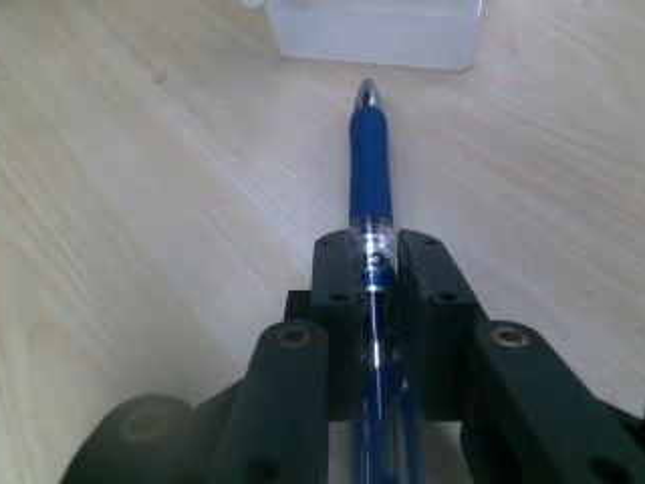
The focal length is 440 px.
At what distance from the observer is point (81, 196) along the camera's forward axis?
149mm

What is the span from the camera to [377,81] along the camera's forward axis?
0.15 m

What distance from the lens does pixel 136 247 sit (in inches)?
5.33

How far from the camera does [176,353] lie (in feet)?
0.38

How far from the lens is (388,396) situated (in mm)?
83

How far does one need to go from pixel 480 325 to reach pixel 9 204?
15.9 cm

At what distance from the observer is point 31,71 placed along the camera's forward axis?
0.19 m

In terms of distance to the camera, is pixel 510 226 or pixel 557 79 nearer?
pixel 510 226

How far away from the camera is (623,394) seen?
0.09 meters

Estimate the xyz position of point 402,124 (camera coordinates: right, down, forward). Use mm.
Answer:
(26, -38, 141)

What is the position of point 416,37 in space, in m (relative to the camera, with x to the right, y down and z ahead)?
(0.031, -0.067, 0.143)

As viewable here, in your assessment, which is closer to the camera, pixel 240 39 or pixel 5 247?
pixel 5 247

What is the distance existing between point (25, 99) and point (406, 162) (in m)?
0.16

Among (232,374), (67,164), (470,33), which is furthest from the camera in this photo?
(67,164)

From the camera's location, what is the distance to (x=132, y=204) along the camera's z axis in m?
0.14

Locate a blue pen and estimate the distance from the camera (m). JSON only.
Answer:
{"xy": [371, 172], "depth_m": 0.112}

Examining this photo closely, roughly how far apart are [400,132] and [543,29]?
0.222 feet

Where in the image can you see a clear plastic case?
(373, 31)

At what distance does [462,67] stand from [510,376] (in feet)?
0.39
